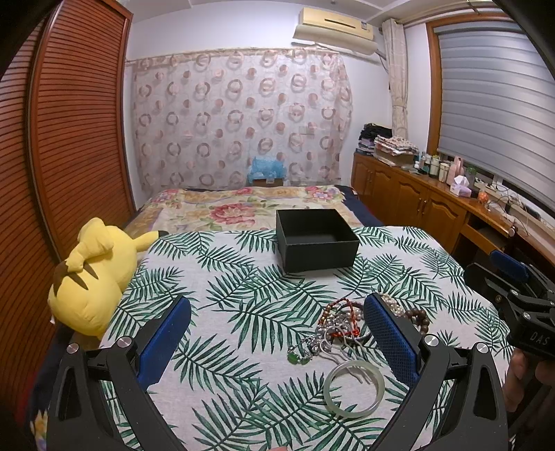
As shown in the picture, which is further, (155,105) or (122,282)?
(155,105)

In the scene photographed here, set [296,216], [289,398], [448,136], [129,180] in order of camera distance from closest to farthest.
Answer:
[289,398], [296,216], [129,180], [448,136]

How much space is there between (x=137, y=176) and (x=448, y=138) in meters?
3.122

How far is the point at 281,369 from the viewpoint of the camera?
21.0cm

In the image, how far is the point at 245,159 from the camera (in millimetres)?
2066

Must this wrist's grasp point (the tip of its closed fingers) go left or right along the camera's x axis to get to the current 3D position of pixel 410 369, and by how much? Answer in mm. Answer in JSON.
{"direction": "right", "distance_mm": 49}

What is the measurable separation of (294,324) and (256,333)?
0.052 metres

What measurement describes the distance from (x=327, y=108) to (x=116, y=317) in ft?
7.546

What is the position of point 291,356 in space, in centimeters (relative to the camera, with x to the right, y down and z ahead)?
(1.6, 14.1, 22.3)

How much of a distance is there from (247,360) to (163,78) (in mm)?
2372

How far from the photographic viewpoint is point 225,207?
1294 mm

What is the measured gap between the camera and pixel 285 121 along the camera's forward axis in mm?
1934

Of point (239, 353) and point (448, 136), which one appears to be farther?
point (448, 136)

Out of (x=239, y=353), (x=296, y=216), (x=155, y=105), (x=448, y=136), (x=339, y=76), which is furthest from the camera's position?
(x=339, y=76)

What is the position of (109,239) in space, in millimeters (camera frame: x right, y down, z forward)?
(-515, 10, 506)

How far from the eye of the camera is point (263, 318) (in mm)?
272

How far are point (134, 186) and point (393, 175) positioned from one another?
2584mm

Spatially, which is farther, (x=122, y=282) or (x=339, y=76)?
(x=339, y=76)

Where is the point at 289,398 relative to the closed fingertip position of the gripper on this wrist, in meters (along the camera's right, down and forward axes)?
(0.013, 0.137, 0.047)

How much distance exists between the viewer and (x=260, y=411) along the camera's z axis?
0.538 ft

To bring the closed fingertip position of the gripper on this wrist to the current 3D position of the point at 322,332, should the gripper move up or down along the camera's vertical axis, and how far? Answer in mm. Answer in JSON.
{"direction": "down", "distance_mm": 83}

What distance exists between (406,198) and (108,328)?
1827 millimetres

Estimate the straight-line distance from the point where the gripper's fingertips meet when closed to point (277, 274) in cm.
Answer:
22.1

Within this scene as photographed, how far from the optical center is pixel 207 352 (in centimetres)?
22.1

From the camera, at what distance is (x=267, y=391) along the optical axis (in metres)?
0.184

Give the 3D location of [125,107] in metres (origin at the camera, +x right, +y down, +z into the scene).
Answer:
(-1.569, -1.332, 1.485)

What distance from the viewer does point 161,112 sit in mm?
1636
